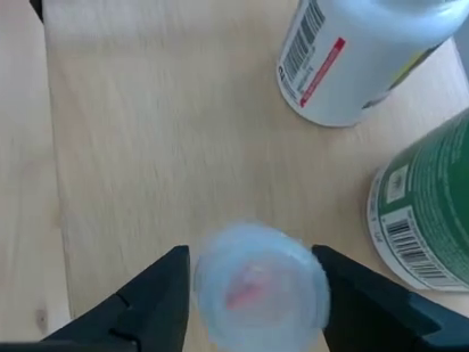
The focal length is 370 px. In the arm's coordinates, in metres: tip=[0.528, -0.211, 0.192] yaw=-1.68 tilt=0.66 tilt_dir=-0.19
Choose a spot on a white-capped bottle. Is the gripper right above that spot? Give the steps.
White-capped bottle: pixel (359, 41)
Where the gripper would land: (260, 263)
Offset right in the picture ≈ 0.029 m
Offset up in the picture ≈ 0.066 m
Picture right, in the arm's axes = (cos(yaw), sin(yaw)) = (cos(-1.68), sin(-1.68)) = (-0.109, -0.994)
Picture up, in the arm's axes = (-sin(yaw), cos(yaw)) = (0.994, -0.109)
Move = offset right * picture right + offset up * picture up = 0.029 * (-0.109, -0.994) + 0.066 * (0.994, -0.109) = (0.062, -0.036) m
Goal = tip + move = (0.528, -0.211) + (0.062, -0.036) = (0.590, -0.247) m
Length of the move = sqrt(0.062^2 + (-0.036)^2) = 0.072 m
Lined up (within 0.02 m)? 0.072 >= 0.02, so no
